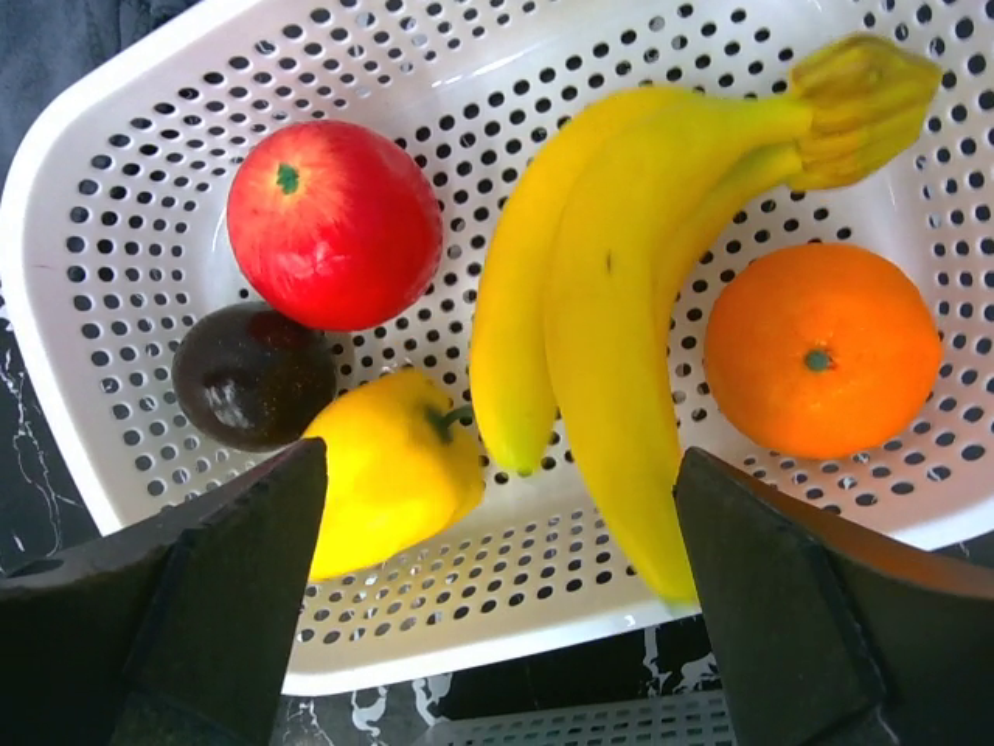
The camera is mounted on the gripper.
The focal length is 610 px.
end effector lateral offset to the dark round fruit (millimetres; positive means left): 97
lateral correction for the yellow pepper: left
gap fingertips the red apple (millimetres): 111
fingertip distance (the white basket at (115, 244)) (millimetres): 203
